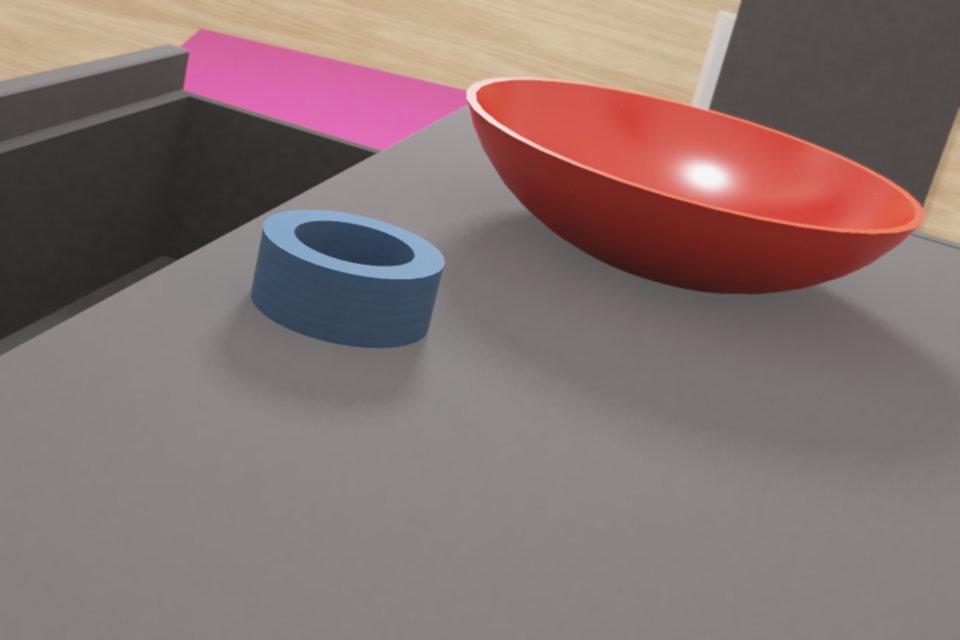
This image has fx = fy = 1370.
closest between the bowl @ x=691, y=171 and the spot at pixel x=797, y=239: spot at pixel x=797, y=239
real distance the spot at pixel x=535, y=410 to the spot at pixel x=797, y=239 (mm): 118
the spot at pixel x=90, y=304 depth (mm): 611
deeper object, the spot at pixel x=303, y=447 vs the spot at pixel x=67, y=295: spot at pixel x=67, y=295
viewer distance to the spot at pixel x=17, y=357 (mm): 294
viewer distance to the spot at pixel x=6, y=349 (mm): 551
